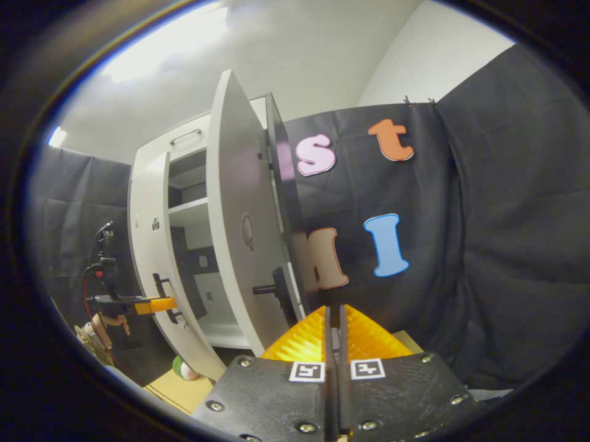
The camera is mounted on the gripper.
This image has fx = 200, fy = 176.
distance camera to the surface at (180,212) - 0.546 m.
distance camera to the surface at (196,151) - 0.506 m.
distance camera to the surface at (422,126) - 0.819 m.
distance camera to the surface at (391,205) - 0.853 m.
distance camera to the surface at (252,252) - 0.243 m.
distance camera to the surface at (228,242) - 0.184 m.
